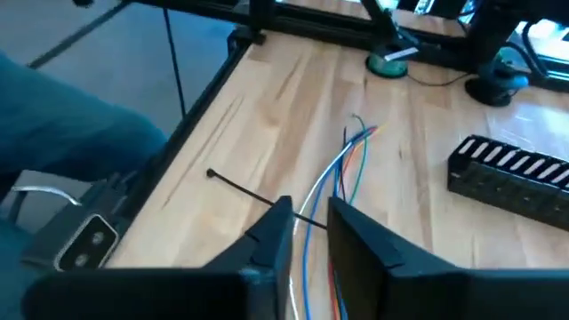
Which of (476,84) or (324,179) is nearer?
(324,179)

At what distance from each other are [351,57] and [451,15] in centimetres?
28.3

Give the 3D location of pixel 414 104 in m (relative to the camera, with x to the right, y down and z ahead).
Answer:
(0.180, -0.079, 0.400)

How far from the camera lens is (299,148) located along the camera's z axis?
329mm

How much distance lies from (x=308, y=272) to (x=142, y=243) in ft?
0.470

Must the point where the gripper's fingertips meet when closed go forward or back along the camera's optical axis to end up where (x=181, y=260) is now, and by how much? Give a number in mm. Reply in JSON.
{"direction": "forward", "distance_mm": 129}

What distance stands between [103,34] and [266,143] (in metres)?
1.438

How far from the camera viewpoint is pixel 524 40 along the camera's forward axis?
0.446 meters

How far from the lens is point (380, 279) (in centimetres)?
6.2

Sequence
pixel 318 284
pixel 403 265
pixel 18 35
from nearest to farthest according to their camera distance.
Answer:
pixel 403 265, pixel 318 284, pixel 18 35

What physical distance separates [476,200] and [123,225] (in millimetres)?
349

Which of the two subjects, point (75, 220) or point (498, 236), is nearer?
point (75, 220)

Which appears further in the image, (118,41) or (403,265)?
(118,41)

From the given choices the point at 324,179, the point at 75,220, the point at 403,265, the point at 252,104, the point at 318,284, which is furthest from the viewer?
the point at 252,104

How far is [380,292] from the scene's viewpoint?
0.062 metres

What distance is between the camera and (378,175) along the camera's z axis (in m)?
0.315

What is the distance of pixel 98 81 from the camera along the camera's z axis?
1127 mm

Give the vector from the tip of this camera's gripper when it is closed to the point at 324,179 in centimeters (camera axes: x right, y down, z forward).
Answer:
(3.0, 0.0, 19.6)

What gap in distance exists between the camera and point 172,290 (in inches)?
1.32

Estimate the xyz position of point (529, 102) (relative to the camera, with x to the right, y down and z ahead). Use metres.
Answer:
(0.368, -0.088, 0.430)

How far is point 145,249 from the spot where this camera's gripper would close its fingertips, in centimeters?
19.2

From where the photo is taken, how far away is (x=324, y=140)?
1.116 feet

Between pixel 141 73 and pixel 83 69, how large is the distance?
23.6 centimetres

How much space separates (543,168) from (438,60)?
245mm

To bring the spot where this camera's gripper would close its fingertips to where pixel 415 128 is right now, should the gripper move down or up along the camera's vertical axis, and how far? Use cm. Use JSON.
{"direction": "up", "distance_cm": 6.1}

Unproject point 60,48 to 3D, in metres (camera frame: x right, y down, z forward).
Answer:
(-0.968, -0.486, 1.229)

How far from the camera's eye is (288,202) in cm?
9.5
